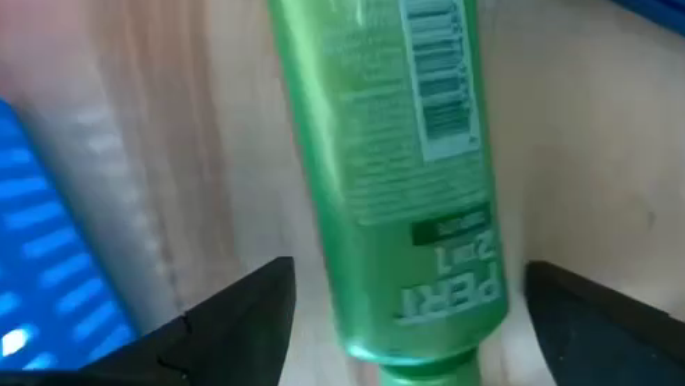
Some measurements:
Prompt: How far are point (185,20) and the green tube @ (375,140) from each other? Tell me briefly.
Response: Around 6.1 cm.

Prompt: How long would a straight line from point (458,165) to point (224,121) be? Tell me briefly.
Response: approx 6.1 cm

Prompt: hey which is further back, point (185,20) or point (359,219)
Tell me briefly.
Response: The more distant is point (185,20).

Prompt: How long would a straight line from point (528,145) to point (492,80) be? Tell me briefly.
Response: That's roughly 1.8 cm.

